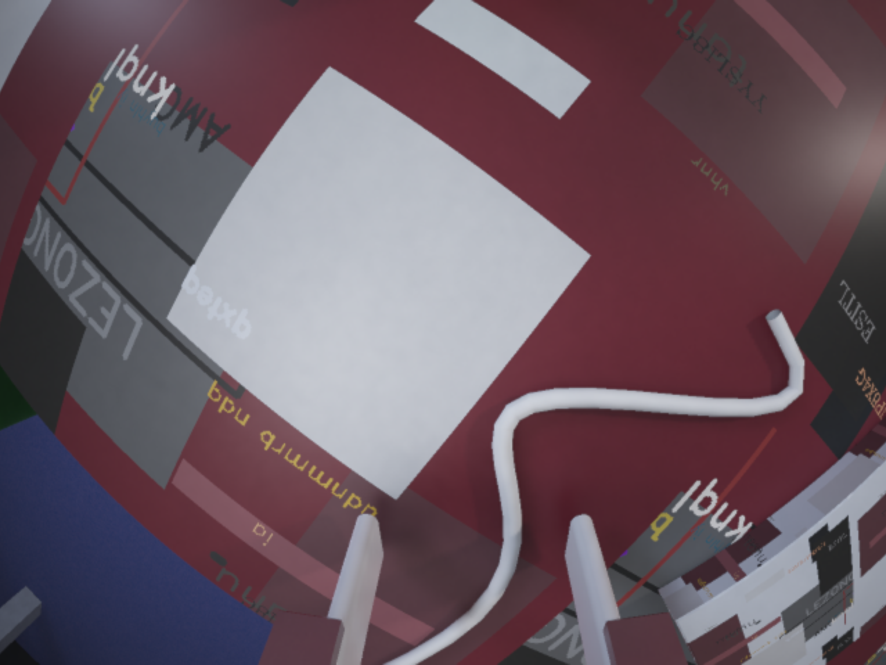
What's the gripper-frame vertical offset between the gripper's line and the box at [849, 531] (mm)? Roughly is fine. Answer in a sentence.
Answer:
In the wrist camera image, the vertical offset of the box at [849, 531] from the gripper's pointing line is 10mm down.
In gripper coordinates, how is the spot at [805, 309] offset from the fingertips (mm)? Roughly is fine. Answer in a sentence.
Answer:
The hand-frame displacement from the fingertips to the spot at [805, 309] is 125mm to the right, 75mm up and 25mm forward.
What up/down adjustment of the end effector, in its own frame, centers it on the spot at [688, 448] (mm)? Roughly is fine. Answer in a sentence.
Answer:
To bring the jaws onto the spot at [688, 448] vertically in the wrist view, the gripper should travel 25mm up.
